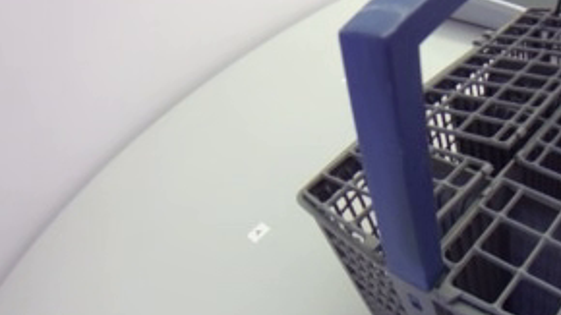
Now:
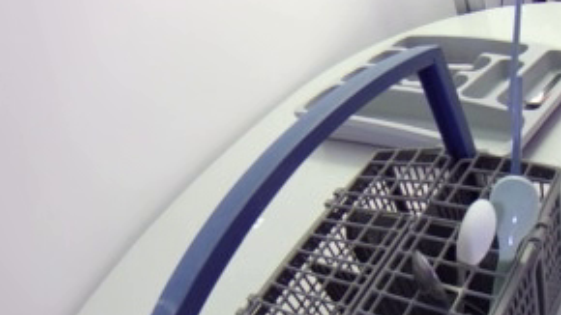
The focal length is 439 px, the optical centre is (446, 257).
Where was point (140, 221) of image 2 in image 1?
[208, 67]
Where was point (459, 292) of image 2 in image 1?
out of view
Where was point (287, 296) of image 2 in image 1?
[439, 115]
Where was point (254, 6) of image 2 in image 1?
out of view
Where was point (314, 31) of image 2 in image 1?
out of view
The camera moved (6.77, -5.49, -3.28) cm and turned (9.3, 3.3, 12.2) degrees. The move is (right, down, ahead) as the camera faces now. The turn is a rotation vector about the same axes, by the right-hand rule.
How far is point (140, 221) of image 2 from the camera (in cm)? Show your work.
Match in image 1: (208, 67)
Lens distortion: too large to triangulate
Estimated depth ~ 61.1 cm
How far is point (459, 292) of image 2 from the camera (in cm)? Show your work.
Match in image 1: out of view, so can't triangulate
Estimated depth ~ 21.8 cm
